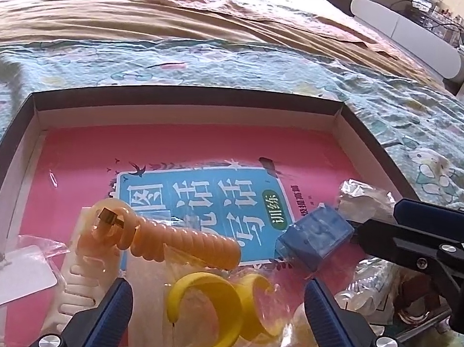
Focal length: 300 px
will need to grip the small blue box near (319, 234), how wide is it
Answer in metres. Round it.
0.03m.
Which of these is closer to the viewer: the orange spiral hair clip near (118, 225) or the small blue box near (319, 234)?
The orange spiral hair clip.
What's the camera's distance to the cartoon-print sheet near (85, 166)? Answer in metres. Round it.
0.21m.
